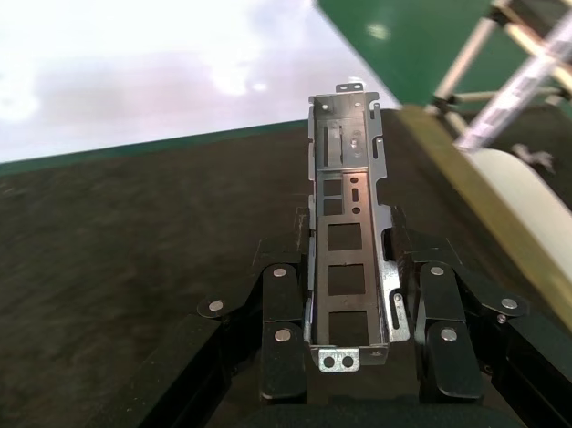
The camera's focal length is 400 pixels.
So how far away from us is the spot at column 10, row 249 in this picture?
Somewhere near 0.231 m.
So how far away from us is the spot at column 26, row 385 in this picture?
Somewhere near 0.196 m.
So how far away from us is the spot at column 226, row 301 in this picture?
Somewhere near 0.111 m.
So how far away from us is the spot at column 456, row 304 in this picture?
Somewhere near 0.099 m.
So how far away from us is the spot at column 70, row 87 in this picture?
Somewhere near 0.378 m.
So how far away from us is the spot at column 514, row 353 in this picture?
Somewhere near 0.093 m.
